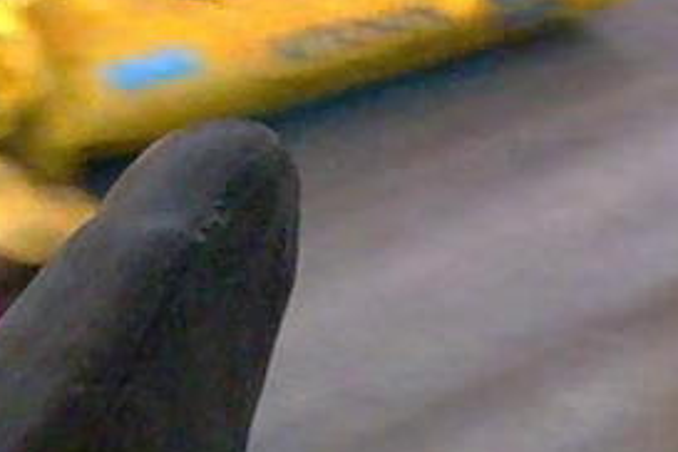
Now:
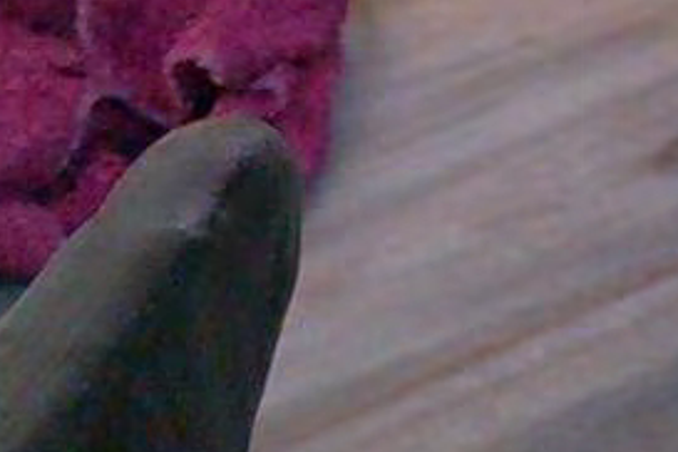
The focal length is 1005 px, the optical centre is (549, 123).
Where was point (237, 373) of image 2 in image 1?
on the gripper
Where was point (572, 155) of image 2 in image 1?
out of view
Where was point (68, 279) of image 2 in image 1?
on the gripper
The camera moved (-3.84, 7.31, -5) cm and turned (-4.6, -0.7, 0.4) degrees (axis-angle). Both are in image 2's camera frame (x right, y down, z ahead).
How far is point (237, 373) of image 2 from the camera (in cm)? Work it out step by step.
Match in image 1: it moves with the camera, so can't triangulate
Estimated depth ≈ 8.3 cm
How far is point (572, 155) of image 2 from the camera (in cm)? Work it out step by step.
Match in image 1: out of view, so can't triangulate
Estimated depth ≈ 25.1 cm
